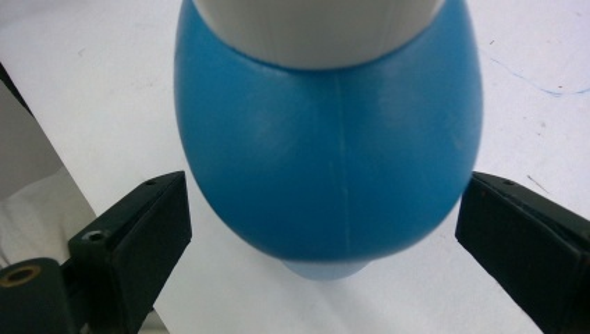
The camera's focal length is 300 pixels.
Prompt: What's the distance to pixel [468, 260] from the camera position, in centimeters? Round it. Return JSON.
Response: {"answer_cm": 18}

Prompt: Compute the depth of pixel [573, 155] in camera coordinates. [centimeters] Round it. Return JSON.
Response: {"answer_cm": 20}

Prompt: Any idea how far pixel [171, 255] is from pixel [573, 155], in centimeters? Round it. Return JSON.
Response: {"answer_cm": 25}

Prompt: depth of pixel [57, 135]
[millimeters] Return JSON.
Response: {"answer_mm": 238}

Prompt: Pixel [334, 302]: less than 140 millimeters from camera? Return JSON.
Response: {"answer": false}

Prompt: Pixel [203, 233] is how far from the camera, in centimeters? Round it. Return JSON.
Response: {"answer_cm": 20}

